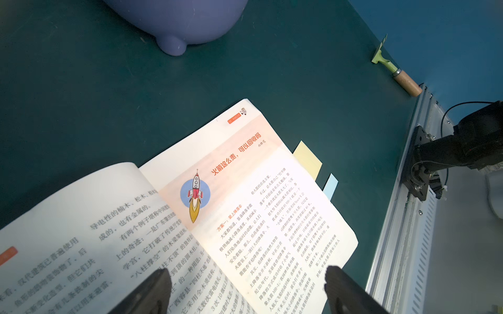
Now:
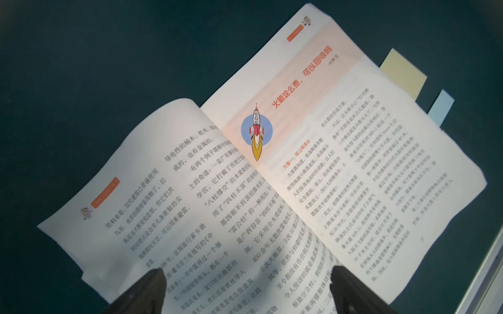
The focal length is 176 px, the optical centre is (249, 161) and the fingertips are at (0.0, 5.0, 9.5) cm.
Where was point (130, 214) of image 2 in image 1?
[24, 294]
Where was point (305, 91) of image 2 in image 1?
[240, 164]
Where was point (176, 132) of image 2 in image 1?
[110, 198]
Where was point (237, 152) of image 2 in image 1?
[173, 217]
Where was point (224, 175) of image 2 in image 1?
[157, 243]
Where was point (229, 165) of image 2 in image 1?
[164, 232]
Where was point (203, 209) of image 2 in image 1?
[128, 282]
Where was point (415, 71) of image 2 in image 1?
[315, 158]
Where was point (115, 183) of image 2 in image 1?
[10, 253]
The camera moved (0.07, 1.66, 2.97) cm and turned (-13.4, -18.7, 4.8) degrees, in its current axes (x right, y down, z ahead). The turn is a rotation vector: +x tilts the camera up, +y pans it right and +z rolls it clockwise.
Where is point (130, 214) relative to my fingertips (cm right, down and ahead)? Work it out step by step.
In image 1: (24, 294)
Lens distortion: small, but non-square pixels can throw off triangulation
Depth ≈ 14.4 cm
Right of the camera ≈ -9.7 cm
Down from the camera ≈ 4.1 cm
From the fingertips = (right, down, depth) - fingertips = (-9.7, 4.1, 14.4) - (0.0, 5.0, 9.5) = (-9.7, -0.9, 4.9) cm
Between the fingers? no
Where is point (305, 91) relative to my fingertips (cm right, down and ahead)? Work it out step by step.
In image 1: (240, 164)
Lens distortion: small, but non-square pixels can throw off triangulation
Depth ≈ 17.8 cm
Right of the camera ≈ 5.8 cm
Down from the camera ≈ -6.7 cm
From the fingertips = (right, down, depth) - fingertips = (5.8, -6.7, 17.8) - (0.0, 5.0, 9.5) = (5.8, -11.7, 8.3) cm
Between the fingers? no
